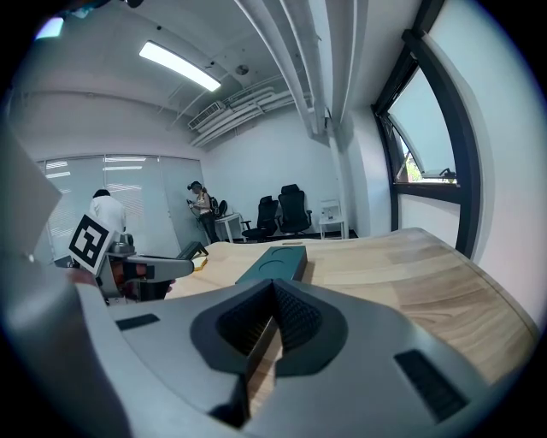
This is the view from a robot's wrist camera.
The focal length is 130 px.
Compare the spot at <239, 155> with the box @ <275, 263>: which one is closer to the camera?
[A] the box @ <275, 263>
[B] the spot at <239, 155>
A
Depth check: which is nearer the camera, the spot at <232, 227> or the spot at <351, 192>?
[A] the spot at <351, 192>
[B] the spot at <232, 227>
A
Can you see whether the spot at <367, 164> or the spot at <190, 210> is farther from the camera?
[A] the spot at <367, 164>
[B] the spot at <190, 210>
B
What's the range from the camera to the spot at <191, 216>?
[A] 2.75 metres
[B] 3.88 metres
A
